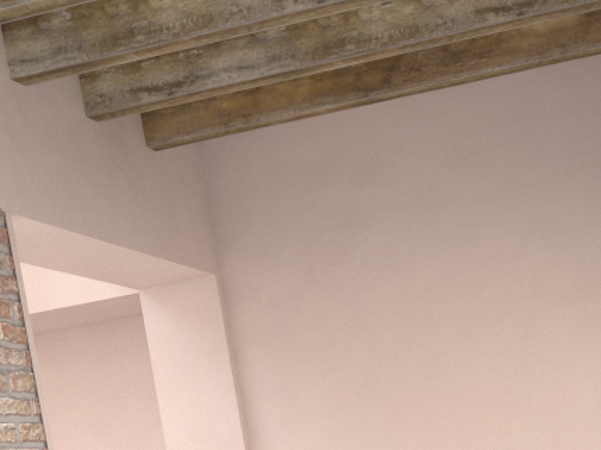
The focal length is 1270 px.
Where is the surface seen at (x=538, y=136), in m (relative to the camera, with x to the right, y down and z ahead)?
(1.05, -0.38, 5.79)

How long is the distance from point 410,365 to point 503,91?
1.26m

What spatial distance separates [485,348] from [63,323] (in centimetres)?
235

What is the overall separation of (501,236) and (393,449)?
41.9 inches

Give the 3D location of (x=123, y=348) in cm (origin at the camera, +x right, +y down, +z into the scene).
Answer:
(-95, 66, 699)

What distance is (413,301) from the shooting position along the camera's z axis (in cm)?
586

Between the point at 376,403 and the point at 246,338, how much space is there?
2.27 feet

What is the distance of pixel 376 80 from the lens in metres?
5.37

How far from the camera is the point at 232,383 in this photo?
5979 millimetres

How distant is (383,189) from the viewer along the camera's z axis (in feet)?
19.6

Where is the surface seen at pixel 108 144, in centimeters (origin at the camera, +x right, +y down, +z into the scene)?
(-73, -28, 526)

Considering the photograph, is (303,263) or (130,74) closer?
(130,74)

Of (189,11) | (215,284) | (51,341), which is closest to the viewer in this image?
(189,11)

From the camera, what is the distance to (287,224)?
6.09 m

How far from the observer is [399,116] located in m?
5.99

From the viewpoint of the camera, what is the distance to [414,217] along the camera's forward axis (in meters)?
5.91

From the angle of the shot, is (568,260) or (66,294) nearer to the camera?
(568,260)

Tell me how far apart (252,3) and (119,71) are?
0.88 meters

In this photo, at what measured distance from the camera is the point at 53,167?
4757 mm

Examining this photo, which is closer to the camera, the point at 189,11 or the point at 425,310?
the point at 189,11

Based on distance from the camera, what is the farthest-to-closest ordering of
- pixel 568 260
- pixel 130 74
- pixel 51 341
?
pixel 51 341
pixel 568 260
pixel 130 74

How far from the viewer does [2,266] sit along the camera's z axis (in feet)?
13.9

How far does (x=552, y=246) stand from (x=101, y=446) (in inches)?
109
